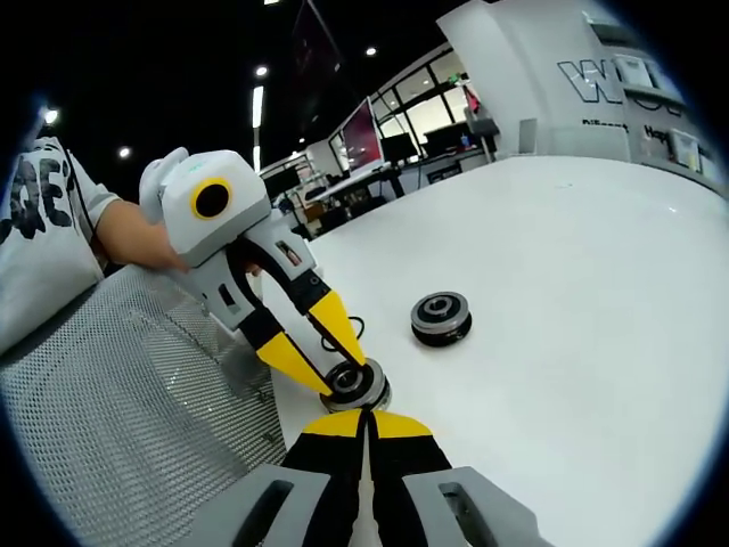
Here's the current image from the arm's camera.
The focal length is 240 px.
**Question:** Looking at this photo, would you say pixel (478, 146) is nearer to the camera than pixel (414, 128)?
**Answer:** Yes

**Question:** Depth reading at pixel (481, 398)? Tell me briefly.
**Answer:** I'd say 111 mm.

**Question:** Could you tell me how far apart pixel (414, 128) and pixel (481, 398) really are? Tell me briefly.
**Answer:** The distance is about 4174 mm.

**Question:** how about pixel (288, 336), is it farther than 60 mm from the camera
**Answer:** Yes

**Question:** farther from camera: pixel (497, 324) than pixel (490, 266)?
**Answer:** No

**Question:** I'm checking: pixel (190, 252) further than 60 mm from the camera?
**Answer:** Yes

